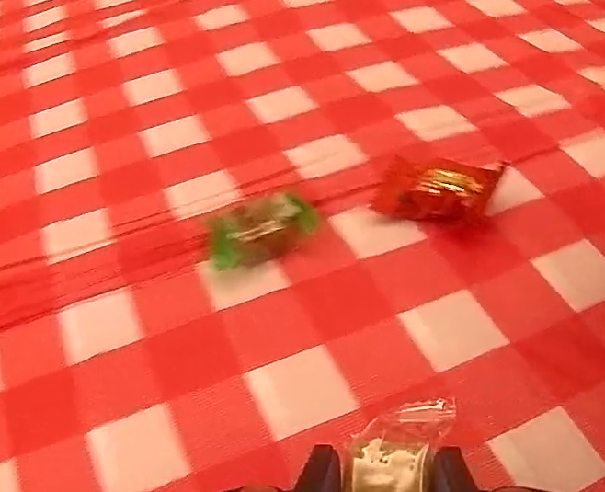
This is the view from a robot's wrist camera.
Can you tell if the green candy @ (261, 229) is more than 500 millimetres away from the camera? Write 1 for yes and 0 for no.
0
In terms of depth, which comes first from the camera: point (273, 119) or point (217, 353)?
Point (217, 353), it seems.
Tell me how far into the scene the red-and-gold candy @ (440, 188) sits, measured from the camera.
Somewhere near 250 millimetres.
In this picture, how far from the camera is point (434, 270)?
241 millimetres.
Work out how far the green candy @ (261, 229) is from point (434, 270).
About 64 millimetres apart.
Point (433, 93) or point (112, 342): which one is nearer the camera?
The nearer one is point (112, 342).
